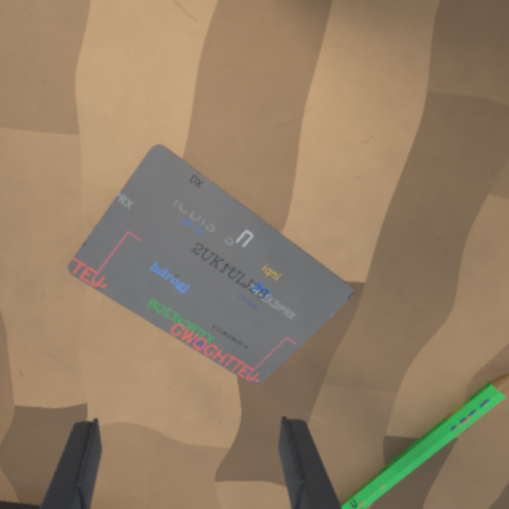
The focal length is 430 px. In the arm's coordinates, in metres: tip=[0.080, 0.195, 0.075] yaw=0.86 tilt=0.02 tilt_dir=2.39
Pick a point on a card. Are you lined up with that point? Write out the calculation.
Card: pixel (207, 269)
Where the gripper would land: (189, 311)
Offset right in the picture ≈ 0.007 m
Offset up in the picture ≈ 0.017 m
Picture right, in the arm's axes = (cos(yaw), sin(yaw)) = (cos(0.86), sin(0.86)) = (0.652, 0.758)
Picture up, in the arm's axes = (-sin(yaw), cos(yaw)) = (-0.758, 0.652)
Move = offset right × picture right + offset up × picture up = 0.007 × (0.652, 0.758) + 0.017 × (-0.758, 0.652) = (-0.008, 0.016) m
Target = tip + move = (0.080, 0.195) + (-0.008, 0.016) = (0.072, 0.211) m
Length of the move = √((-0.008)² + 0.016²) = 0.018 m
Lined up (within 0.02 m)? 0.018 < 0.02, so yes
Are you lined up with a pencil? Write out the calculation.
Pencil: pixel (434, 440)
Where the gripper would land: (189, 311)
Offset right in the picture ≈ 0.100 m
Offset up in the picture ≈ -0.059 m
Picture right, in the arm's axes = (cos(yaw), sin(yaw)) = (cos(0.86), sin(0.86)) = (0.652, 0.758)
Picture up, in the arm's axes = (-sin(yaw), cos(yaw)) = (-0.758, 0.652)
Move = offset right × picture right + offset up × picture up = 0.100 × (0.652, 0.758) + (-0.059) × (-0.758, 0.652) = (0.110, 0.037) m
Target = tip + move = (0.080, 0.195) + (0.110, 0.037) = (0.190, 0.232) m
Length of the move = √(0.110² + 0.037²) = 0.116 m
Lined up (within 0.02 m)? 0.116 ≥ 0.02, so no
